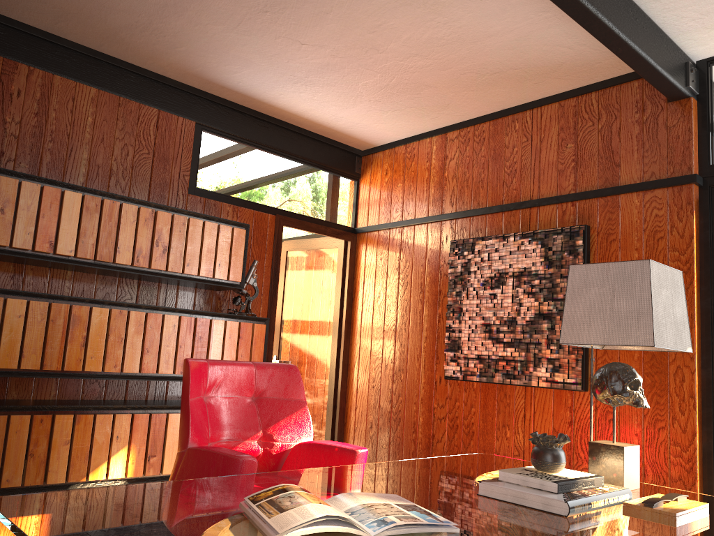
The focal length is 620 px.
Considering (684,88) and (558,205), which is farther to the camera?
(558,205)

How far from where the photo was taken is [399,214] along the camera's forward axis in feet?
14.4

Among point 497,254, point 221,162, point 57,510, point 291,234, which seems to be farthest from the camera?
point 291,234

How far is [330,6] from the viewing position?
283 centimetres

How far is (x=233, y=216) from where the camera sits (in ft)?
13.0

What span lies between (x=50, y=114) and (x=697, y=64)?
10.9ft

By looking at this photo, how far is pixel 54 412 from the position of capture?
2894mm

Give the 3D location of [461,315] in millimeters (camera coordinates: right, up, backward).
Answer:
(640, -291, -3769)

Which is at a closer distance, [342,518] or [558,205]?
[342,518]

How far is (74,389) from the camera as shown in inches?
127

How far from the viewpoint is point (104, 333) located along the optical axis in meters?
3.05

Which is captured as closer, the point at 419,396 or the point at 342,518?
the point at 342,518

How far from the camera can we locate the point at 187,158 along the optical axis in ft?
12.3

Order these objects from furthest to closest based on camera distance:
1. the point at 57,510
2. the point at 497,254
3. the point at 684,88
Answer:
the point at 497,254
the point at 684,88
the point at 57,510

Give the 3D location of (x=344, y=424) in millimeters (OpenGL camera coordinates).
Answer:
(-93, -1133, -4475)

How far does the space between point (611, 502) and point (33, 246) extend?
261 centimetres

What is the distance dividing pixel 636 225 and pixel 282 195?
225 cm

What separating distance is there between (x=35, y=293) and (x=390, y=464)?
1834 mm

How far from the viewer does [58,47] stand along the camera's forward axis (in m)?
3.29

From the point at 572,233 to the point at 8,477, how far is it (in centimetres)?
297

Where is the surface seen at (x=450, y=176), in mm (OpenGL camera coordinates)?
(616, 606, -4090)

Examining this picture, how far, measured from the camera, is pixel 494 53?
3.15 m

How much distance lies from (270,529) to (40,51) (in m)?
2.97
